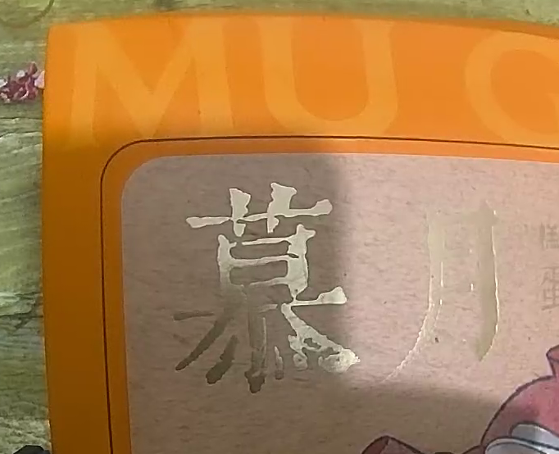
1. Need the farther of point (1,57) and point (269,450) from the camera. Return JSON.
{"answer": "point (1,57)"}
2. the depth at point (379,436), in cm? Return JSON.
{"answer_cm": 13.4}
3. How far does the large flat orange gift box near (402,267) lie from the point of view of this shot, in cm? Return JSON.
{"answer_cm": 14.3}
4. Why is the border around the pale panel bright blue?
The border around the pale panel is orange rather than blue.
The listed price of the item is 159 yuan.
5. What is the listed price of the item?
The listed price of the item is 159 yuan.
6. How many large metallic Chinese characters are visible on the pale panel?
Two characters.
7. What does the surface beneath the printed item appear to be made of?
The surface appears to be made of wood, or of a material with a wood-grain finish.
